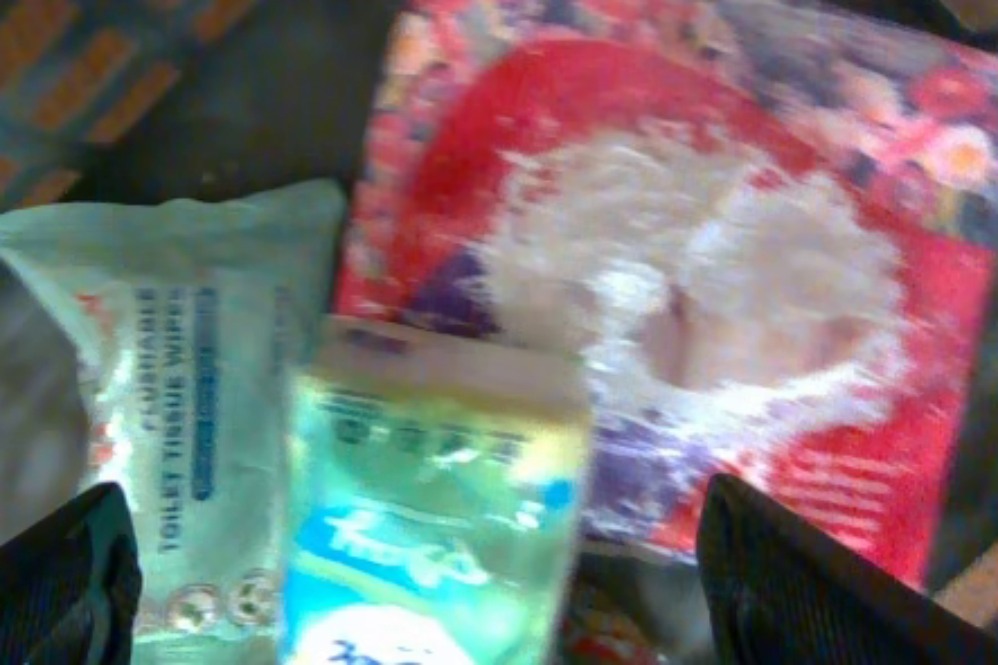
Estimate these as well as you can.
<question>From the tips of the fingers, how far forward along the approach axis is the teal packet near (442, 420)?</question>
<answer>2.4 centimeters</answer>
<question>Where does the teal packet near (442, 420) sit laterally compared with the fingertips?</question>
<answer>0.4 centimeters right</answer>
